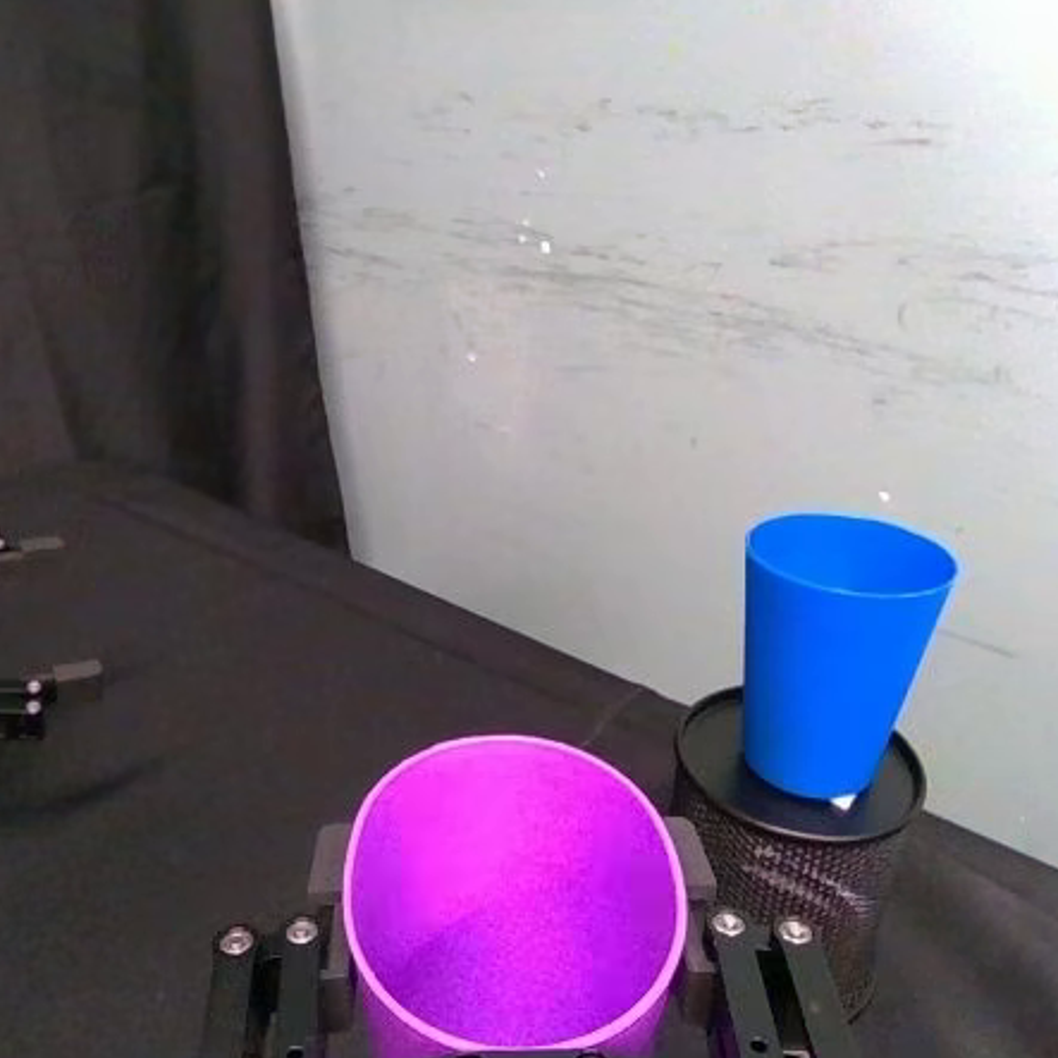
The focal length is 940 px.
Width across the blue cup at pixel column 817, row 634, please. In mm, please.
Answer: 52 millimetres
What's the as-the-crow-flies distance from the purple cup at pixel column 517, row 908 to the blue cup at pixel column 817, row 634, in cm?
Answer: 16 centimetres
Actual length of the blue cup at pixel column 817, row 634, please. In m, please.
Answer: 0.10 metres
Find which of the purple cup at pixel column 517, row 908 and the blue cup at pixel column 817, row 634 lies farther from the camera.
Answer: The blue cup
